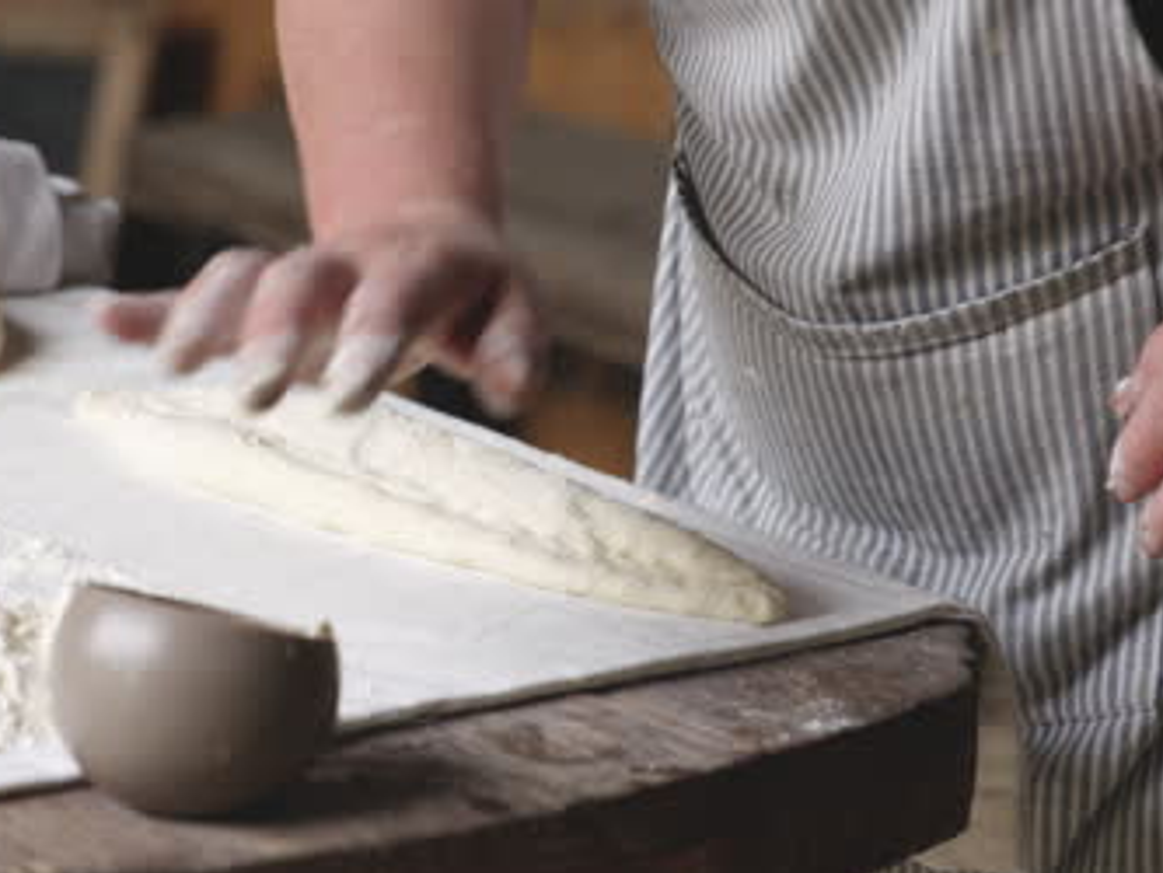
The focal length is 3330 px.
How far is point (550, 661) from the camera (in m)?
1.303
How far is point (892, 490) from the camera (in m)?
1.615
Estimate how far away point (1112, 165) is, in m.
1.491
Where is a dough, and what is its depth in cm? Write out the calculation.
Location: (424, 494)
Opposite edges: (82, 403), (780, 598)
Size in the image = √((780 − 82)² + (598 − 403)²) = 725 px
Physical size ≈ 31.4 cm
Depth = focal length × physical size ÷ size in the image = 3330 × 31.4 ÷ 725 = 144.2 cm
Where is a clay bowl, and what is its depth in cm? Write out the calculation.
Location: (186, 700)
Opposite edges: (54, 672), (333, 728)
Size in the image = √((333 − 54)² + (728 − 672)²) = 285 px
Physical size ≈ 9.7 cm
Depth = focal length × physical size ÷ size in the image = 3330 × 9.7 ÷ 285 = 113.3 cm
